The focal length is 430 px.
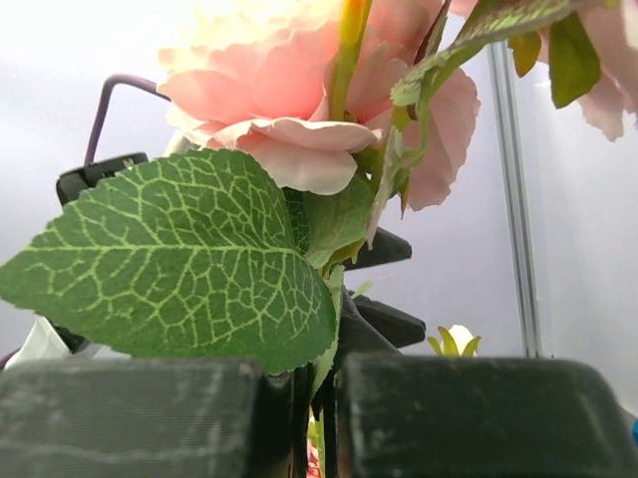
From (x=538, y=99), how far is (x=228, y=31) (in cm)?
83.9

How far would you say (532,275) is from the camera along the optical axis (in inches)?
36.71

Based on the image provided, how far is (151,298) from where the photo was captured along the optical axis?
64 millimetres

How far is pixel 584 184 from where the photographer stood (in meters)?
0.747

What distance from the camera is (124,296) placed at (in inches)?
2.45

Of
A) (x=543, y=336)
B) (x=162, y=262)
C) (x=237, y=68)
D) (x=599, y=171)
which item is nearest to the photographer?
(x=162, y=262)

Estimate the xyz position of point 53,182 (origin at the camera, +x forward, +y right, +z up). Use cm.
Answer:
(67.4, -41.4, 8.8)

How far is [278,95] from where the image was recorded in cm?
10.0

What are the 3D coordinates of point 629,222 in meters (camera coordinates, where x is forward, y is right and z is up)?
(0.683, 0.503, 0.027)

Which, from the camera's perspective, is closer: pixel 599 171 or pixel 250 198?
pixel 250 198

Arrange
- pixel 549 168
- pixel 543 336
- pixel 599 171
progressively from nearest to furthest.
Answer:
pixel 599 171 < pixel 549 168 < pixel 543 336

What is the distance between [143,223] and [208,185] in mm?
14

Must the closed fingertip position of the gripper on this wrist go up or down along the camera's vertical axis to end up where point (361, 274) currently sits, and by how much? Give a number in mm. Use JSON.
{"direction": "down", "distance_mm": 53}

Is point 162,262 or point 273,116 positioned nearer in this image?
point 162,262

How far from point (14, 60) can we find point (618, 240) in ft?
3.232

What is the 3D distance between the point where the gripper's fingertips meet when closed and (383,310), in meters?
0.106

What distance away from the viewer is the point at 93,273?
6.1cm

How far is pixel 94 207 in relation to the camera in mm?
65

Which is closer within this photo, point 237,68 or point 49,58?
point 237,68

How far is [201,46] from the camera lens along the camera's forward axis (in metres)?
0.104

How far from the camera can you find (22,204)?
671 millimetres

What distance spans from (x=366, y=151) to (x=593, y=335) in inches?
35.72

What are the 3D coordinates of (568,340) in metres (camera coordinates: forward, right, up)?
(0.887, 0.524, -0.212)

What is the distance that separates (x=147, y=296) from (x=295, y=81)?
2.36 inches

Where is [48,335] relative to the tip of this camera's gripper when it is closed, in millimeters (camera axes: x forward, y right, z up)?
(231, -238, -67)

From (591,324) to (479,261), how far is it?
23.8 centimetres

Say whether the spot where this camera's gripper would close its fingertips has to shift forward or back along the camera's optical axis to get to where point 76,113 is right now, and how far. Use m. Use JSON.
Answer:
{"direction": "forward", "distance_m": 0.514}
